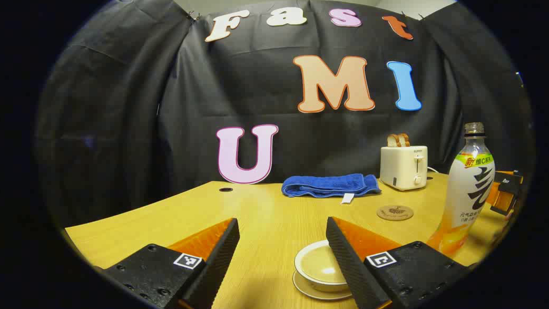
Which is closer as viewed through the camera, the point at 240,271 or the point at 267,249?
the point at 240,271

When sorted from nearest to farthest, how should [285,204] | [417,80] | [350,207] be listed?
[350,207], [285,204], [417,80]

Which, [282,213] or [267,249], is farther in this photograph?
[282,213]

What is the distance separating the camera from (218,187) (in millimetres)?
631

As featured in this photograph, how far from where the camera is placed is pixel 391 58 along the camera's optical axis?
0.54m

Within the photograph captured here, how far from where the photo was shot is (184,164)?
28.27 inches

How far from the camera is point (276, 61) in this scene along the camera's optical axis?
0.68 m

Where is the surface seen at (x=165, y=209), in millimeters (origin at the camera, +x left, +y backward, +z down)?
(280, -346, 162)

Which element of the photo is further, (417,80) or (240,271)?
(417,80)

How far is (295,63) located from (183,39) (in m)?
0.75

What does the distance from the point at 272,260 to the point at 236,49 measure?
0.96 meters

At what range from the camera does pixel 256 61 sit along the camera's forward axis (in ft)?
2.27

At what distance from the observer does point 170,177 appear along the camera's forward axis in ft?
2.29

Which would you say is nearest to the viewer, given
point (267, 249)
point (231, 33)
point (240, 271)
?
point (240, 271)

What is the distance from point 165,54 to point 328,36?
0.88 meters

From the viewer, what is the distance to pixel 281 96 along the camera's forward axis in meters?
0.69

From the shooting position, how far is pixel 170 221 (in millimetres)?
280

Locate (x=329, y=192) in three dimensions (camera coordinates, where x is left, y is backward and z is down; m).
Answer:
(-0.164, -0.483, 0.132)

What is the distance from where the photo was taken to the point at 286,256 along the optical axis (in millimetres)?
197

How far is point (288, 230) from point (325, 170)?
0.45 metres

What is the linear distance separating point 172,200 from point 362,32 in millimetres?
1171

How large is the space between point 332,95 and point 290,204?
51.7cm

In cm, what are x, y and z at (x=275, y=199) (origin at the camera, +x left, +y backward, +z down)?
(-0.3, -49.5, 15.4)
